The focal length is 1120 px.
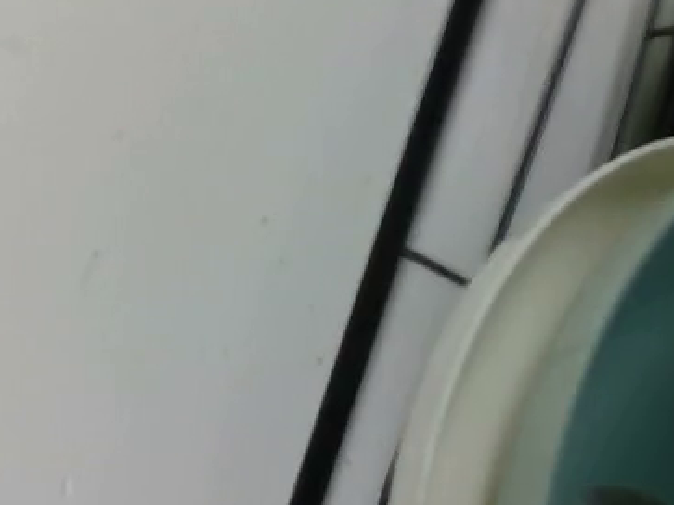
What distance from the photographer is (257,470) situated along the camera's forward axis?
0.37 m

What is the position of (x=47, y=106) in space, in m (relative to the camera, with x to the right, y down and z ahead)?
(-0.083, -0.042, 0.320)

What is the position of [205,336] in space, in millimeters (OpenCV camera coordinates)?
(-42, 27, 354)

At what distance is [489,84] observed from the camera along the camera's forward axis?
0.44 metres

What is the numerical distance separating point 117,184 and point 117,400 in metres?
0.07

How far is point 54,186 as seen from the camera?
0.32 meters

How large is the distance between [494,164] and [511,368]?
0.677ft

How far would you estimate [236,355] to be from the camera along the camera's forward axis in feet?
1.19

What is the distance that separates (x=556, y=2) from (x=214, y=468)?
23.3 cm

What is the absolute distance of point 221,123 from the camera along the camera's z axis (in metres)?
0.35

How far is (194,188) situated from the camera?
349 millimetres

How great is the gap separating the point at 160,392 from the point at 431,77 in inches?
6.19

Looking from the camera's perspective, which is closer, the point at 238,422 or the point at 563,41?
the point at 238,422

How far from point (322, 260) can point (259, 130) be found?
0.169ft

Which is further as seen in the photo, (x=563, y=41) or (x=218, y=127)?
(x=563, y=41)

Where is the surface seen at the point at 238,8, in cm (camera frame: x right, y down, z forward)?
(-3.1, -7.8, 35.8)

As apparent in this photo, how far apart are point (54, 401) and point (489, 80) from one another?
0.21 meters

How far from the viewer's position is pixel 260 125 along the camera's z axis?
365 millimetres

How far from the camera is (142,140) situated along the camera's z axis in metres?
0.34

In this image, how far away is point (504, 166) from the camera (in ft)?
1.46

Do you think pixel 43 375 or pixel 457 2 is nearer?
pixel 43 375
